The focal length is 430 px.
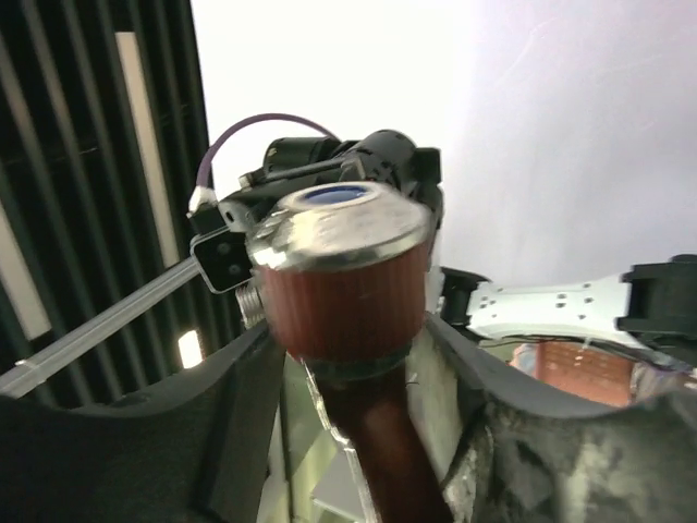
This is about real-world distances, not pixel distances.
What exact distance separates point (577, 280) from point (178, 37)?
2141 millimetres

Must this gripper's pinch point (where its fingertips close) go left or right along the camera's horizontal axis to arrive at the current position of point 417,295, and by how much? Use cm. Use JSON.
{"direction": "right", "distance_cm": 1.9}

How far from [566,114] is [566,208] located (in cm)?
14.5

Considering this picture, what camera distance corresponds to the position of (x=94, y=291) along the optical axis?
2.035m

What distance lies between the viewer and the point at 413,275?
0.117m

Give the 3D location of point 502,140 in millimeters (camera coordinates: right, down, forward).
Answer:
(235, -198, 665)

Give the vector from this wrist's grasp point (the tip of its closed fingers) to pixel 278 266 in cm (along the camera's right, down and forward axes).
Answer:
(-1.9, -1.9, -3.6)

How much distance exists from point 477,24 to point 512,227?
31.8 centimetres

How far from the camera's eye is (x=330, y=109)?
75.5 centimetres

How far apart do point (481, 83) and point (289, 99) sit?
34.2 centimetres

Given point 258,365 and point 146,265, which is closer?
point 258,365

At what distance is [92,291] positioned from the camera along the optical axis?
2.023 meters

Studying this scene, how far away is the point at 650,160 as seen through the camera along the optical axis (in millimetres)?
597

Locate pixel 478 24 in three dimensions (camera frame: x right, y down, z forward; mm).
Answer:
(180, -346, 603)

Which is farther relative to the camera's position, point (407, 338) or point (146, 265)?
point (146, 265)

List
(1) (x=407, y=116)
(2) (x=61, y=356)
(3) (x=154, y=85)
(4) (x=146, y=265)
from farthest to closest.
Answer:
1. (4) (x=146, y=265)
2. (3) (x=154, y=85)
3. (2) (x=61, y=356)
4. (1) (x=407, y=116)

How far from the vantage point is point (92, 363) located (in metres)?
2.235

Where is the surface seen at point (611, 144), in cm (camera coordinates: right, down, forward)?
(37.3, -17.6, 60.8)

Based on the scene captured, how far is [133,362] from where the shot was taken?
7.996 ft

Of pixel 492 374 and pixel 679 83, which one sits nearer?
pixel 492 374

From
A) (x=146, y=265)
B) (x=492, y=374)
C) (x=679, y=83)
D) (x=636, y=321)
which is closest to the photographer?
(x=492, y=374)

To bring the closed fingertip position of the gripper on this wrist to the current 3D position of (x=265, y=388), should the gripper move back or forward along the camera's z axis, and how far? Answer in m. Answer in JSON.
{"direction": "back", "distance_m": 0.031}

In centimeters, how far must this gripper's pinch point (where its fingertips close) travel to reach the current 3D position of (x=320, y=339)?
3.3

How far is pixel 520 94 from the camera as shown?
0.625 m

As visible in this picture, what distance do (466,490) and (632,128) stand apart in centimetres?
66.5

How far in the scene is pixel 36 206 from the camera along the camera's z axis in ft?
5.479

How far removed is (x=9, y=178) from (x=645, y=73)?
193.7 cm
